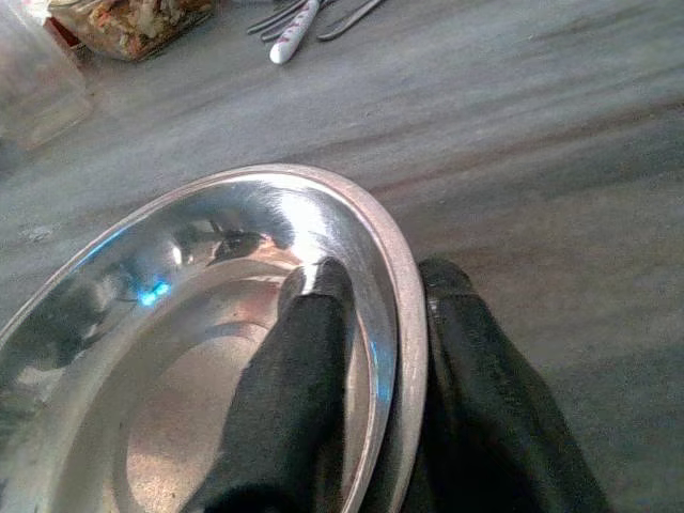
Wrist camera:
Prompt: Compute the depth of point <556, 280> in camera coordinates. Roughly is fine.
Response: 11 cm.

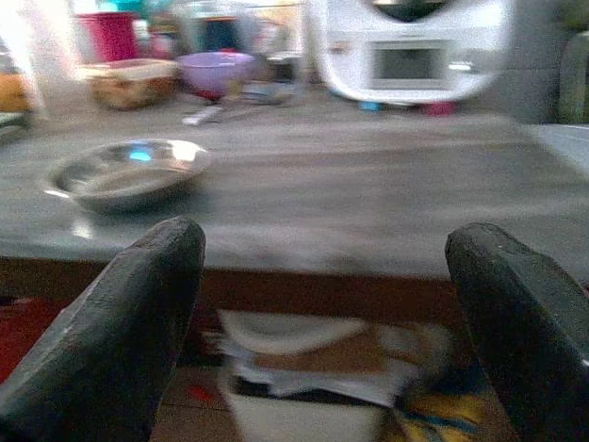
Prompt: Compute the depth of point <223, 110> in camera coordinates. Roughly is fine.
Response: 62 cm.

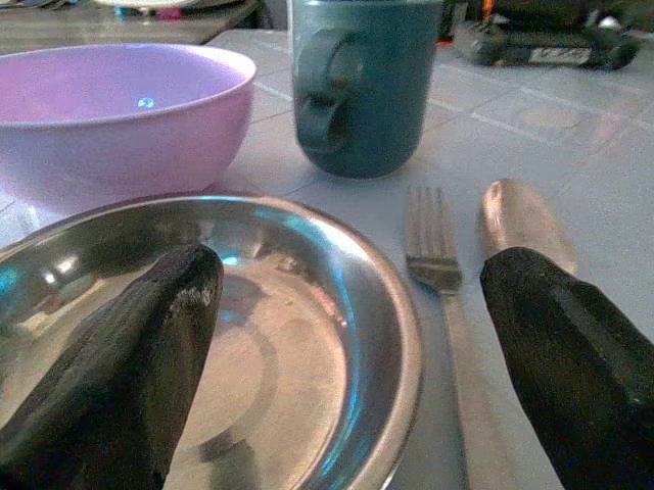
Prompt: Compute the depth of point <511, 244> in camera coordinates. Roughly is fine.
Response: 18 cm.

